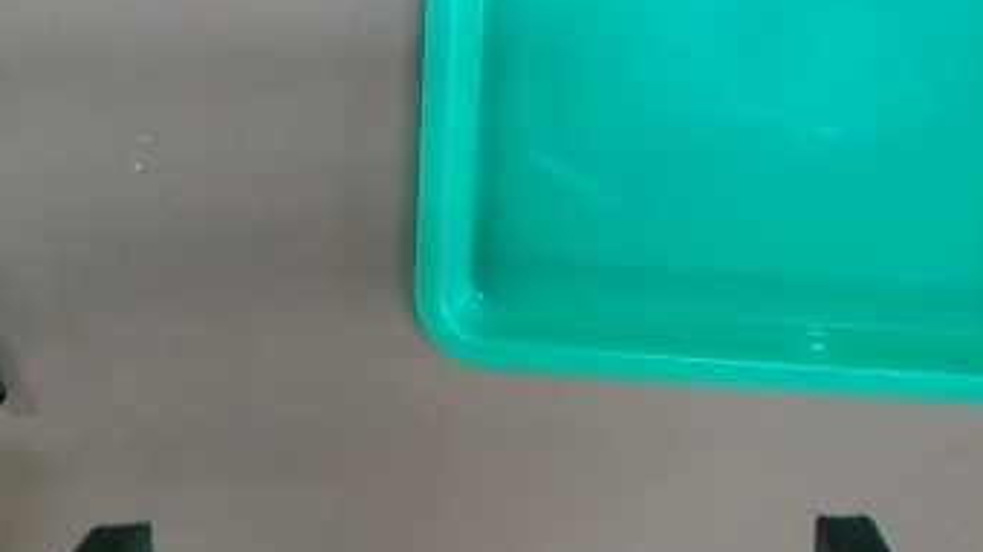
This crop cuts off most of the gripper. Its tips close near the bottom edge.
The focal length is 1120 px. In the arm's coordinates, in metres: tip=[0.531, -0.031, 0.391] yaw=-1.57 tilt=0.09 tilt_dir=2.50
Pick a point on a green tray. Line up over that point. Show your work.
Green tray: pixel (466, 302)
Going straight down, the gripper lands at: (571, 102)
Gap right in the picture: about -0.053 m
Gap up in the picture: about -0.098 m
Picture right, in the arm's axes = (cos(yaw), sin(yaw)) = (cos(-1.57), sin(-1.57)) = (0.001, -1.000)
Picture up, in the arm's axes = (-sin(yaw), cos(yaw)) = (1.000, 0.001)
Move = gap right * picture right + gap up * picture up = -0.053 * (0.001, -1.000) + (-0.098) * (1.000, 0.001) = (-0.098, 0.053) m
Goal = tip + move = (0.531, -0.031) + (-0.098, 0.053) = (0.433, 0.022) m
Distance to move = sqrt((-0.098)^2 + 0.053^2) = 0.111 m
Lined up to begin with (within 0.02 m)? 0.111 >= 0.02, so no
